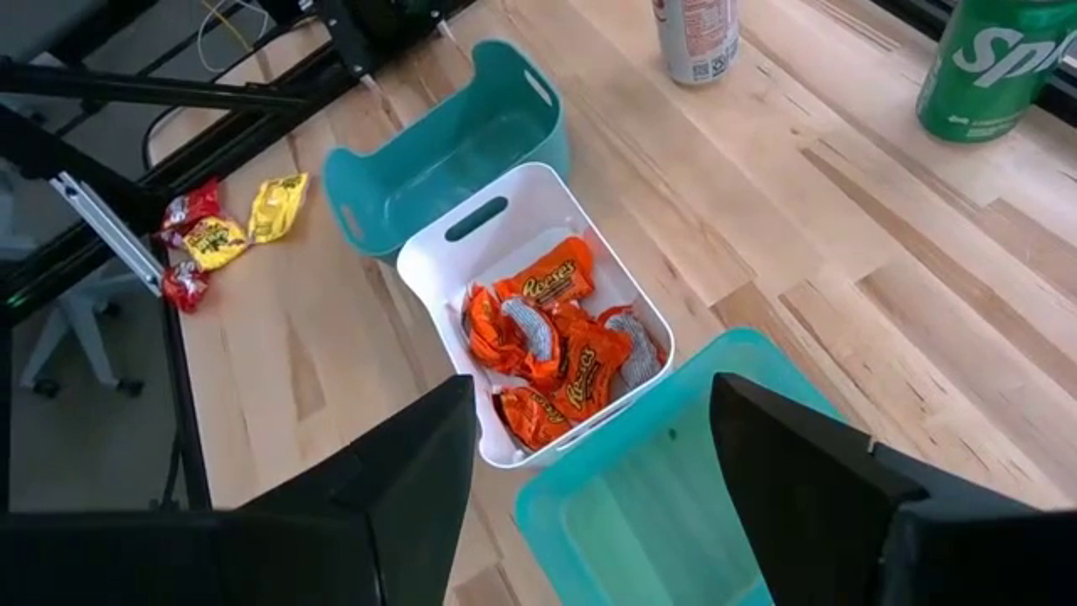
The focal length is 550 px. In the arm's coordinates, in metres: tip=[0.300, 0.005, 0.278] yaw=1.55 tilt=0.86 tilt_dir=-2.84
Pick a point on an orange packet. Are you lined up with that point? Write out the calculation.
Orange packet: at (551, 283)
Where the gripper would land if it went straight down: (717, 514)
Error right in the picture ≈ -0.105 m
Error up in the picture ≈ 0.171 m
Picture right, in the arm's axes = (cos(yaw), sin(yaw)) = (cos(1.55), sin(1.55)) = (0.021, 1.000)
Picture up, in the arm's axes = (-sin(yaw), cos(yaw)) = (-1.000, 0.021)
Move = error right × picture right + error up × picture up = -0.105 × (0.021, 1.000) + 0.171 × (-1.000, 0.021) = (-0.173, -0.101) m
Target = tip + move = (0.300, 0.005) + (-0.173, -0.101) = (0.127, -0.096) m
Distance to move = √((-0.173)² + (-0.101)²) = 0.200 m
Lined up (within 0.02 m)? 0.200 ≥ 0.02, so no
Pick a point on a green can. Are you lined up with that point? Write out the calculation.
Green can: at (1007, 39)
Where the gripper would land if it went straight down: (717, 514)
Error right in the picture ≈ 0.197 m
Error up in the picture ≈ 0.241 m
Picture right, in the arm's axes = (cos(yaw), sin(yaw)) = (cos(1.55), sin(1.55)) = (0.021, 1.000)
Picture up, in the arm's axes = (-sin(yaw), cos(yaw)) = (-1.000, 0.021)
Move = error right × picture right + error up × picture up = 0.197 × (0.021, 1.000) + 0.241 × (-1.000, 0.021) = (-0.237, 0.202) m
Target = tip + move = (0.300, 0.005) + (-0.237, 0.202) = (0.063, 0.207) m
Distance to move = √((-0.237)² + 0.202²) = 0.311 m
Lined up (within 0.02 m)? 0.311 ≥ 0.02, so no
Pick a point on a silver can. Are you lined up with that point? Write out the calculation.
Silver can: at (700, 41)
Where the gripper would land if it went straight down: (717, 514)
Error right in the picture ≈ 0.035 m (measured in the arm's xy plane; from this camera angle, the point appears left of the landing spot)
Error up in the picture ≈ 0.352 m
Picture right, in the arm's axes = (cos(yaw), sin(yaw)) = (cos(1.55), sin(1.55)) = (0.021, 1.000)
Picture up, in the arm's axes = (-sin(yaw), cos(yaw)) = (-1.000, 0.021)
Move = error right × picture right + error up × picture up = 0.035 × (0.021, 1.000) + 0.352 × (-1.000, 0.021) = (-0.351, 0.042) m
Target = tip + move = (0.300, 0.005) + (-0.351, 0.042) = (-0.051, 0.047) m
Distance to move = √((-0.351)² + 0.042²) = 0.354 m
Lined up (within 0.02 m)? 0.354 ≥ 0.02, so no
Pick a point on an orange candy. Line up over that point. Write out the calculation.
Orange candy: at (599, 347)
Where the gripper would land if it went straight down: (717, 514)
Error right in the picture ≈ -0.065 m
Error up in the picture ≈ 0.110 m
Picture right, in the arm's axes = (cos(yaw), sin(yaw)) = (cos(1.55), sin(1.55)) = (0.021, 1.000)
Picture up, in the arm's axes = (-sin(yaw), cos(yaw)) = (-1.000, 0.021)
Move = error right × picture right + error up × picture up = -0.065 × (0.021, 1.000) + 0.110 × (-1.000, 0.021) = (-0.111, -0.063) m
Target = tip + move = (0.300, 0.005) + (-0.111, -0.063) = (0.189, -0.058) m
Distance to move = √((-0.111)² + (-0.063)²) = 0.128 m
Lined up before the move (within 0.02 m)? 0.128 ≥ 0.02, so no
